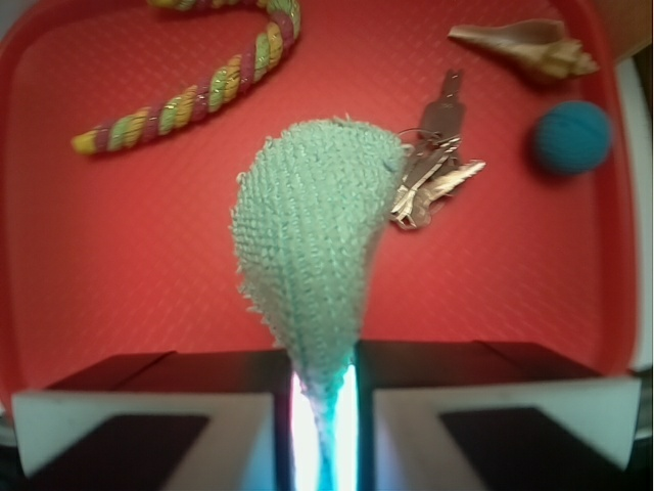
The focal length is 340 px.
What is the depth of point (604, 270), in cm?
19.5
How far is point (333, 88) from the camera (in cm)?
20.2
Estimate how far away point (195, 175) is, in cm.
20.2
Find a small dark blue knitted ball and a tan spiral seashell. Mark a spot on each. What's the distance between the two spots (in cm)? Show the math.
Small dark blue knitted ball: pixel (570, 136), depth ≈ 17.4 cm
Tan spiral seashell: pixel (525, 48), depth ≈ 19.0 cm
Offset in the image plane ≈ 6.1 cm
Depth offset = 19.0 - 17.4 = 1.6 cm
Distance = √(offset in the image plane² + depth offset²) = √(6.1² + 1.6²) = 6.3 cm
